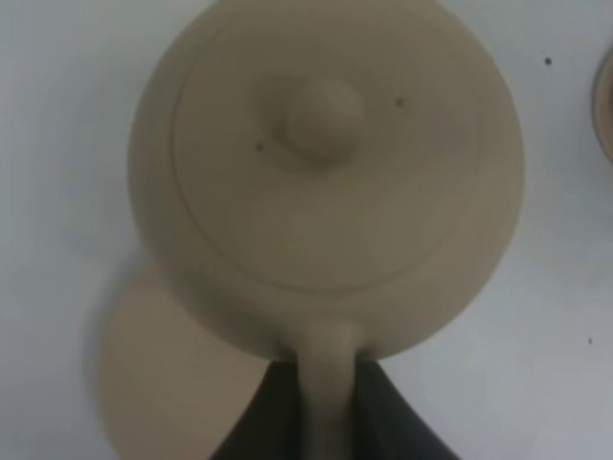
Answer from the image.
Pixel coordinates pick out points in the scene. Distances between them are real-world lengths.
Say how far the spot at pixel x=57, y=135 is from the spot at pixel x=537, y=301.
22.3 cm.
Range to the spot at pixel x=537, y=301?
25.6 cm.
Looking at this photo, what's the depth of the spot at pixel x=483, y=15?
24.8 cm.
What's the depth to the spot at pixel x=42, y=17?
25.5 cm.
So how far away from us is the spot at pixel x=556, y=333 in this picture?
25.7 cm.
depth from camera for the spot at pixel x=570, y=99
24.9 cm.
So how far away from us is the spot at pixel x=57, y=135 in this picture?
26.0 cm.
